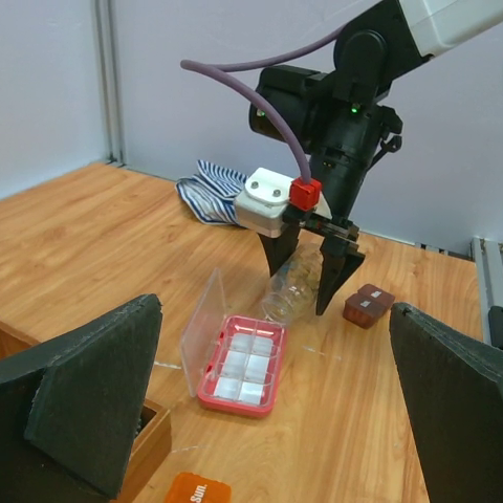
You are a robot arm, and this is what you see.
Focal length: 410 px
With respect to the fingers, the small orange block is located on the left.
